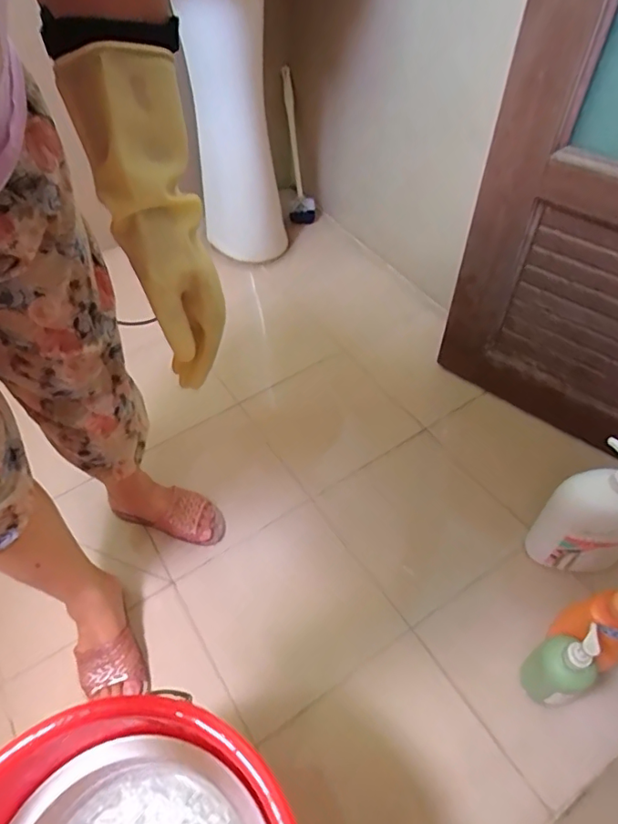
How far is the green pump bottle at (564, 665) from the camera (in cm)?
72.0
